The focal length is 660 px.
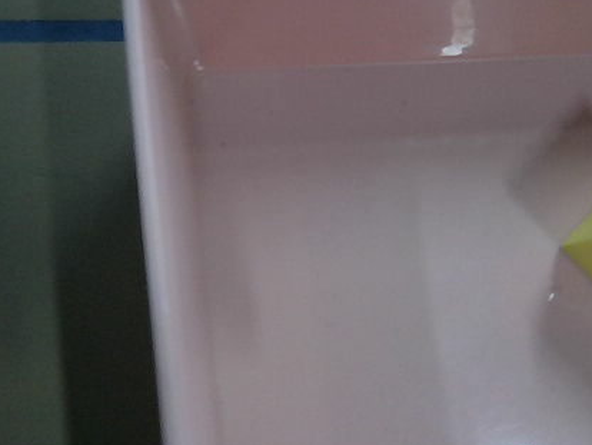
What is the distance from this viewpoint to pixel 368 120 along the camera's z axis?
0.982 ft

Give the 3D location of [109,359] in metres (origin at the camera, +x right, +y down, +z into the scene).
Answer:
(-0.077, 0.057, 0.281)

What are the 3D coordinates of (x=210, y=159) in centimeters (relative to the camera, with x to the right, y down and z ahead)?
(-3.7, -2.8, 29.1)

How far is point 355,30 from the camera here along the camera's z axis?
268mm

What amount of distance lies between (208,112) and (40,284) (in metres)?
0.101

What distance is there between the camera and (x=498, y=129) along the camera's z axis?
0.998 feet

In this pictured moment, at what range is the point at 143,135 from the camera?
0.647 ft

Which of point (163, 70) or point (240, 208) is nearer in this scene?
point (163, 70)

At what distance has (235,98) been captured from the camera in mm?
296

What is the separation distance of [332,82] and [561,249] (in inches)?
5.13

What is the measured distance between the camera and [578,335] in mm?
297

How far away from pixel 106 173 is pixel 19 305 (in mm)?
65

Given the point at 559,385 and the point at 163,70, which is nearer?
the point at 163,70

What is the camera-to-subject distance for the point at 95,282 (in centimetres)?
28.4

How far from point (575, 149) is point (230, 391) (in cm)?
19.2

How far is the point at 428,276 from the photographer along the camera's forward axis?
29.4 centimetres

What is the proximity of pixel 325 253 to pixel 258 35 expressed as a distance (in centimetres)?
9.7

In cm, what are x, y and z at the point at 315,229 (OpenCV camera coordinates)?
(0.9, 0.3, 29.2)

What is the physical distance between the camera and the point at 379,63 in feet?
0.992

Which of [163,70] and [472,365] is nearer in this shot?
[163,70]

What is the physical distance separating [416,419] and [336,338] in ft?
0.162
